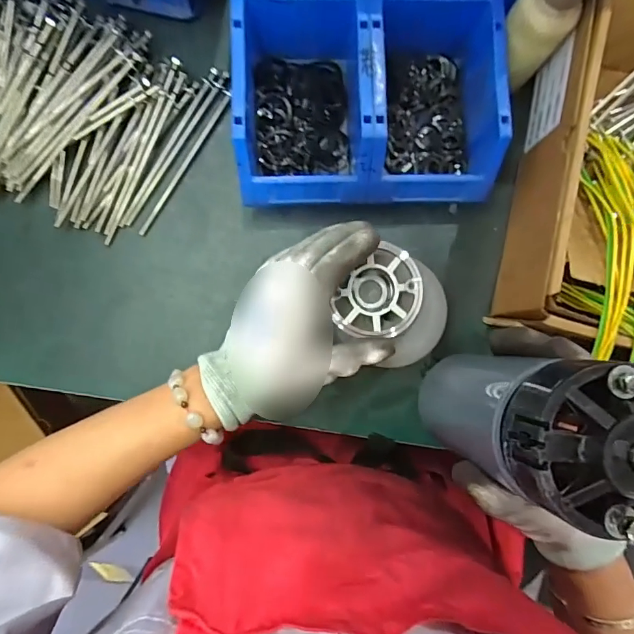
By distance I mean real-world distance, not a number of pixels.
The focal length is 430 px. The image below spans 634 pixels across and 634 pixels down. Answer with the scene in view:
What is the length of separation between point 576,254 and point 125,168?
1.257ft

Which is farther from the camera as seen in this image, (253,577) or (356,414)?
(356,414)

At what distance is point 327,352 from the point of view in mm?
292

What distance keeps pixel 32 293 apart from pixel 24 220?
6.6 centimetres

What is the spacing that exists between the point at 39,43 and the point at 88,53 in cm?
3.7

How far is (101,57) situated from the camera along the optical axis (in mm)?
392

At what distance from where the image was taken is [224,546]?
0.20m

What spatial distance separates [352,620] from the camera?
0.18 m

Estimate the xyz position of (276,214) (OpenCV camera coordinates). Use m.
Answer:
(-0.037, -0.094, 0.399)

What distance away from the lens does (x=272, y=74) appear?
397mm

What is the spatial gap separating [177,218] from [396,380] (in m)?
0.25

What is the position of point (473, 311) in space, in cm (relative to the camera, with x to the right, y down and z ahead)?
(14.4, -0.5, 39.8)

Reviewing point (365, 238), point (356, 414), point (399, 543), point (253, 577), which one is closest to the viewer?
point (253, 577)

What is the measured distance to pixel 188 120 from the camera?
395 mm

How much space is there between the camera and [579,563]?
270 mm

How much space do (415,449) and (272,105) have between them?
1.097 ft

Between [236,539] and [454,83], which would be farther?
[454,83]

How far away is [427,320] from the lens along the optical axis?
331 mm

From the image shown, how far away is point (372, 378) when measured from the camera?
38.1 centimetres

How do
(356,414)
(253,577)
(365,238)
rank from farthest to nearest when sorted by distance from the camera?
(356,414), (365,238), (253,577)

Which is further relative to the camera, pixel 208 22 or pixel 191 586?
pixel 208 22

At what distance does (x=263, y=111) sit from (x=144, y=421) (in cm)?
27.9

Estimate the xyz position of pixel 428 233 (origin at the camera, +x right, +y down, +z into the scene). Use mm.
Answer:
(103, -76, 398)
